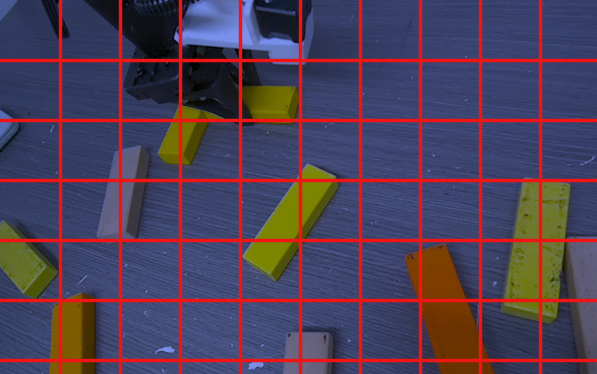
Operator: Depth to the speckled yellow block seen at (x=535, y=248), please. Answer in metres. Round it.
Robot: 0.23
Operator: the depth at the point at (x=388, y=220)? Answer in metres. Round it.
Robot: 0.29
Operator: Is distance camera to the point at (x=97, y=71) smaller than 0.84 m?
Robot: Yep
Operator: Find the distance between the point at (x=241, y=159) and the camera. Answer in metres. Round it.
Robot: 0.37
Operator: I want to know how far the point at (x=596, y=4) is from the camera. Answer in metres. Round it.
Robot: 0.33
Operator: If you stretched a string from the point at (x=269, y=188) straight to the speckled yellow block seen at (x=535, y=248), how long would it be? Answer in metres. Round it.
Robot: 0.21
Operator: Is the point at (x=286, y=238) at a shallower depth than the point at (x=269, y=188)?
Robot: Yep
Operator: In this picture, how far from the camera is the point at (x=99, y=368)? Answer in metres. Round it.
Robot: 0.30
